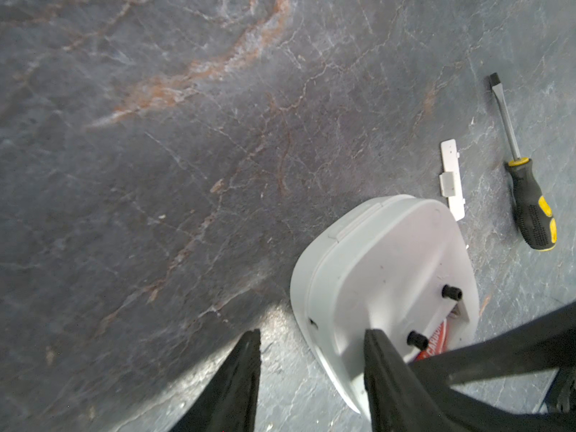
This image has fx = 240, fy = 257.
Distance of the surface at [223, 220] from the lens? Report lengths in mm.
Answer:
110
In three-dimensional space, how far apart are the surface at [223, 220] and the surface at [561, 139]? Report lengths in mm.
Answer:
384
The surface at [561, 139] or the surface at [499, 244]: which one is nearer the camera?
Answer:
surface at [499, 244]
